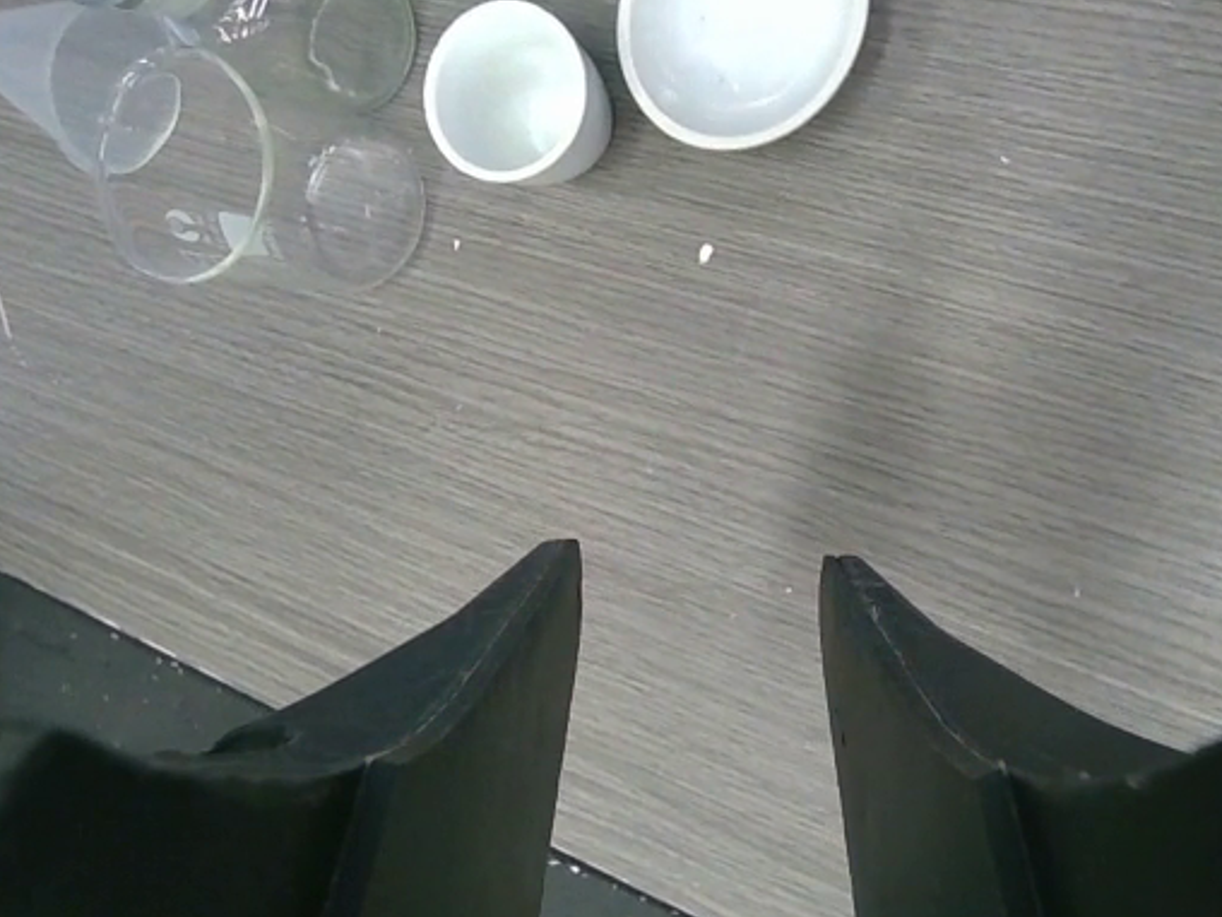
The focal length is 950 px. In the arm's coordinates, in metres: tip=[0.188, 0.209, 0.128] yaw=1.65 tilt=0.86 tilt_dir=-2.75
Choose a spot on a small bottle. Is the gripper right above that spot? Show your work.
Small bottle: pixel (285, 3)
Where the gripper would land: (846, 502)
Offset right in the picture ≈ -0.165 m
Offset up in the picture ≈ 0.145 m
Picture right, in the arm's axes = (cos(yaw), sin(yaw)) = (cos(1.65), sin(1.65)) = (-0.079, 0.997)
Picture up, in the arm's axes = (-sin(yaw), cos(yaw)) = (-0.997, -0.079)
Move = offset right * picture right + offset up * picture up = -0.165 * (-0.079, 0.997) + 0.145 * (-0.997, -0.079) = (-0.132, -0.176) m
New position = tip + move = (0.188, 0.209) + (-0.132, -0.176) = (0.056, 0.033) m
Distance to move = sqrt((-0.132)^2 + (-0.176)^2) = 0.220 m
Lined up (within 0.02 m)? 0.220 >= 0.02, so no
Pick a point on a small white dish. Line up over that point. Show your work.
Small white dish: pixel (744, 6)
Where the gripper would land: (846, 502)
Offset right in the picture ≈ -0.025 m
Offset up in the picture ≈ 0.129 m
Picture right, in the arm's axes = (cos(yaw), sin(yaw)) = (cos(1.65), sin(1.65)) = (-0.079, 0.997)
Picture up, in the arm's axes = (-sin(yaw), cos(yaw)) = (-0.997, -0.079)
Move = offset right * picture right + offset up * picture up = -0.025 * (-0.079, 0.997) + 0.129 * (-0.997, -0.079) = (-0.127, -0.035) m
New position = tip + move = (0.188, 0.209) + (-0.127, -0.035) = (0.061, 0.174) m
Distance to move = sqrt((-0.127)^2 + (-0.035)^2) = 0.132 m
Already lined up (within 0.02 m)? 0.132 >= 0.02, so no
